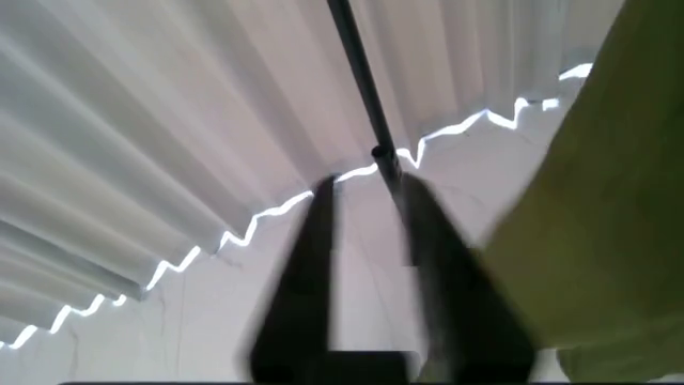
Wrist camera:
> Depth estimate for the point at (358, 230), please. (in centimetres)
134.3 centimetres
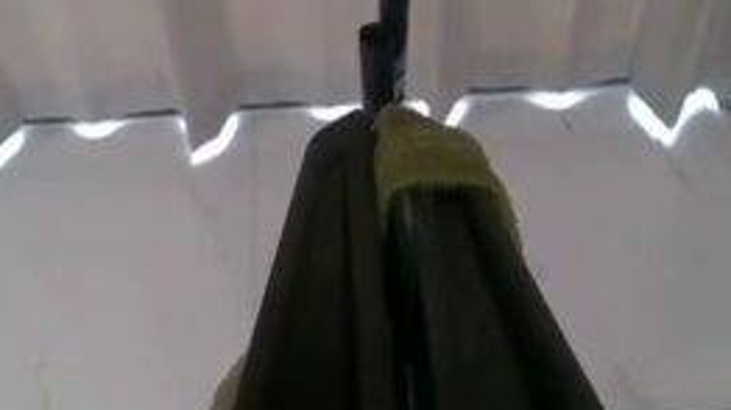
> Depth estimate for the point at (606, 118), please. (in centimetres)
163.1 centimetres
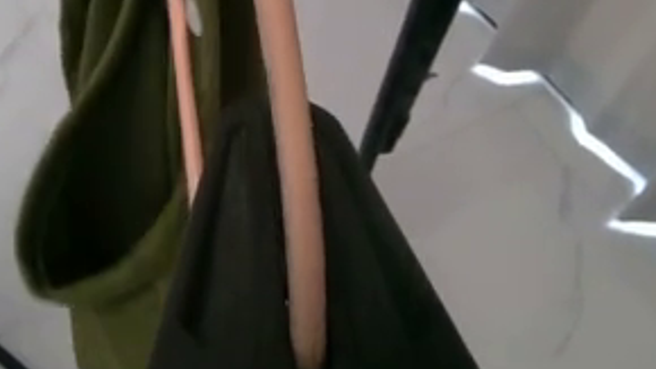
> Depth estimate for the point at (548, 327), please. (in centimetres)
133.5 centimetres
